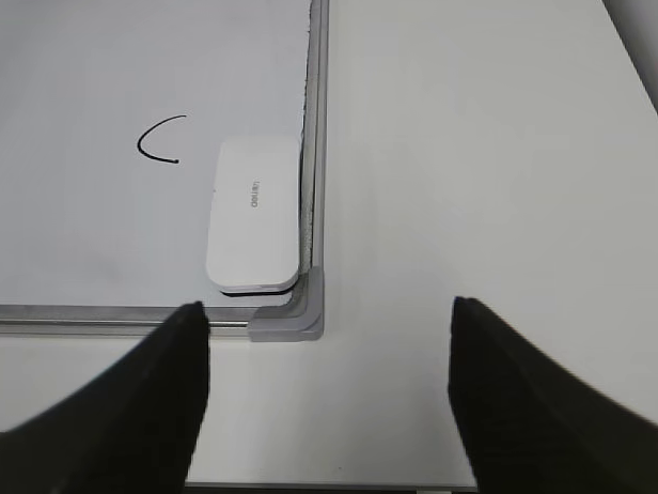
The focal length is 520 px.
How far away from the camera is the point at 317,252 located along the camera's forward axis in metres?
0.36

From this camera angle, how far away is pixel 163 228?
1.230 ft

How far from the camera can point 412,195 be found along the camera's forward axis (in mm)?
394

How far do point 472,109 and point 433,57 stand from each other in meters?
0.08

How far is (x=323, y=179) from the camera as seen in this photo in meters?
0.40

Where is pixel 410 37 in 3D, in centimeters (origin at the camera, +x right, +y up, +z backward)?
(7.9, 20.3, -50.3)

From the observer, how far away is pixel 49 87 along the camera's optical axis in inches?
18.21

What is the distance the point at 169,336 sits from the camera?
0.10 m

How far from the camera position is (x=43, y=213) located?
15.12 inches

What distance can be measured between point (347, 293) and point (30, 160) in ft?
0.90

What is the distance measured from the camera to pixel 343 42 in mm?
500

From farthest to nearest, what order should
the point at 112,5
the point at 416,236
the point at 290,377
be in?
the point at 112,5, the point at 416,236, the point at 290,377

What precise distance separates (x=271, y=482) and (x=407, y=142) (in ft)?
0.88

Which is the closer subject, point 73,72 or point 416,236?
point 416,236

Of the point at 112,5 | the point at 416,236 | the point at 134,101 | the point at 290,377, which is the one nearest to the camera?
the point at 290,377

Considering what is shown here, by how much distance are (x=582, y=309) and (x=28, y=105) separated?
1.518ft

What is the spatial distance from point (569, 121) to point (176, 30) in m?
0.37

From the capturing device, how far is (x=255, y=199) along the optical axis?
1.222 ft

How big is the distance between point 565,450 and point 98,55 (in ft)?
1.73

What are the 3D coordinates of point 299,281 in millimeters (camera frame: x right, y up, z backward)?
(-19, -22, -340)

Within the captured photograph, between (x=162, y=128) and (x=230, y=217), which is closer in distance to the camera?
(x=230, y=217)

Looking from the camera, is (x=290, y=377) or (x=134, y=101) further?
(x=134, y=101)

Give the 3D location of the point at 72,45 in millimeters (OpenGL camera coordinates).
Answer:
(-243, 191, -495)
